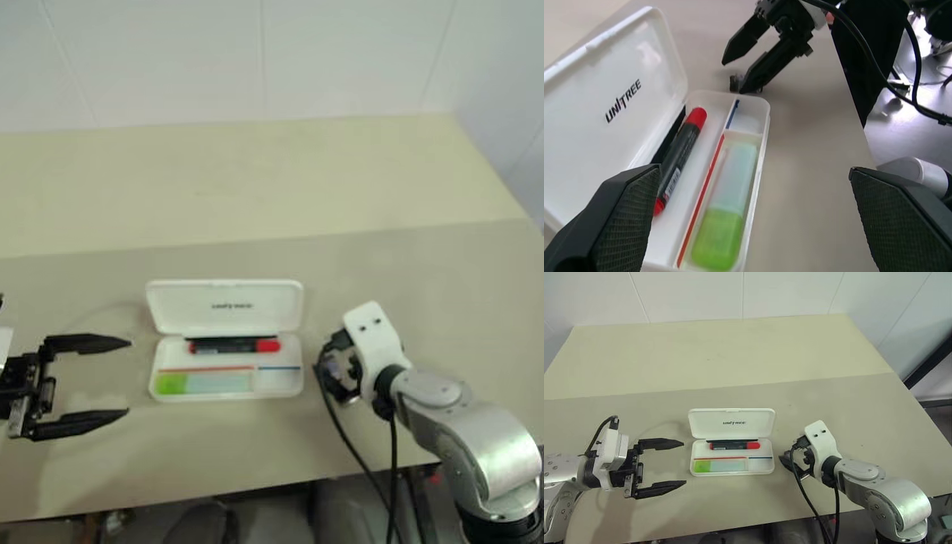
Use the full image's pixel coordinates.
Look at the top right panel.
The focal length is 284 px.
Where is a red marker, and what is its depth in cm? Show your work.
Location: (679, 158)
Edges: (665, 156), (684, 164)
Span in the image = √((684 - 665)² + (164 - 156)²) = 21 px
True span ≈ 1.7 cm
Distance from the camera = focal length · true span / span in the image = 284 · 1.7 / 21 = 23.0 cm
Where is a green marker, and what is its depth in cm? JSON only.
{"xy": [725, 215], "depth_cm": 20.0}
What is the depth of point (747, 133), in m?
0.267
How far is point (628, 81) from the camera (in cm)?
19.9
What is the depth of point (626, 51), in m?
0.194
